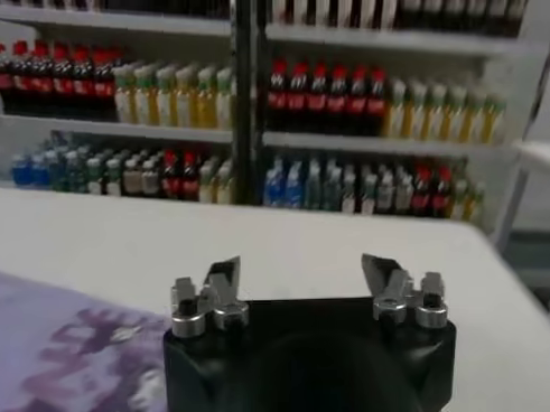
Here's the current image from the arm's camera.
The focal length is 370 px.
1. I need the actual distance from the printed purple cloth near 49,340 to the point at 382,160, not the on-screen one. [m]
Approx. 1.43 meters.
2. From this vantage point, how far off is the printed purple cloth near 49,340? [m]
Approx. 0.35 meters.
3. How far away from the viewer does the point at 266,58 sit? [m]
Approx. 1.28 meters.
